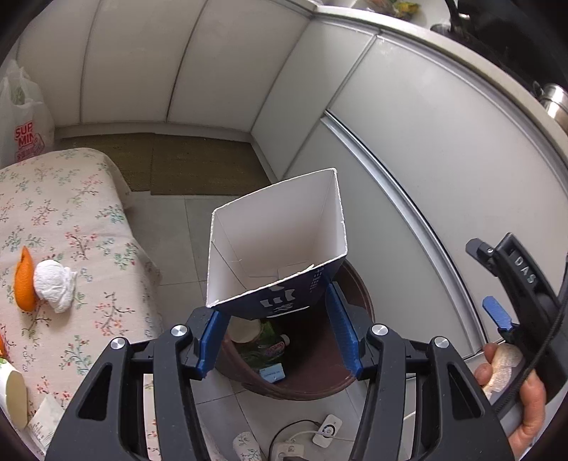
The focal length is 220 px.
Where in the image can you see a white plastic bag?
[24, 116]

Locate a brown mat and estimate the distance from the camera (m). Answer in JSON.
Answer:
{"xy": [191, 163], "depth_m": 0.775}

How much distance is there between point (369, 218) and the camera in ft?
1.578

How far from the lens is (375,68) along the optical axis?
399 mm

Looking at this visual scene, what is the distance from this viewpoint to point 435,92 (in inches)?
11.62

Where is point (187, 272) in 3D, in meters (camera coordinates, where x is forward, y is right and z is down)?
(0.529, -0.240, 0.097)

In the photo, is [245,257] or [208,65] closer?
[245,257]

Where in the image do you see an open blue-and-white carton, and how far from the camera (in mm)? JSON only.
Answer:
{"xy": [276, 233], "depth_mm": 132}

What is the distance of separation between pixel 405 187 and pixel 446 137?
5.63 inches

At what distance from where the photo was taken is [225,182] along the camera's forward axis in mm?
795

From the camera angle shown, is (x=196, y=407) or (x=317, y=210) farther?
(x=196, y=407)

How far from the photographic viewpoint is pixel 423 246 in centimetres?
36.5

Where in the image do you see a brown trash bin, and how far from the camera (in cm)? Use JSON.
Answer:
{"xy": [354, 286], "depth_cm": 36.1}

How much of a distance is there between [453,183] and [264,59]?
2.625 ft

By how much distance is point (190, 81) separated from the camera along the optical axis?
2.086 feet

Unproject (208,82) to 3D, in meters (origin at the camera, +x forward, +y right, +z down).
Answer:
(0.671, -0.279, -0.597)

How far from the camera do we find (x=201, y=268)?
554 mm

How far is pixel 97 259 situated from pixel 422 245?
54.3 cm

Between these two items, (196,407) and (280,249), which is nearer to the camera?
(280,249)

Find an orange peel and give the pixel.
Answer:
(23,279)

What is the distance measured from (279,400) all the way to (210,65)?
109.0 cm

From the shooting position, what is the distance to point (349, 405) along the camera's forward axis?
463 mm

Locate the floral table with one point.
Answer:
(89, 231)
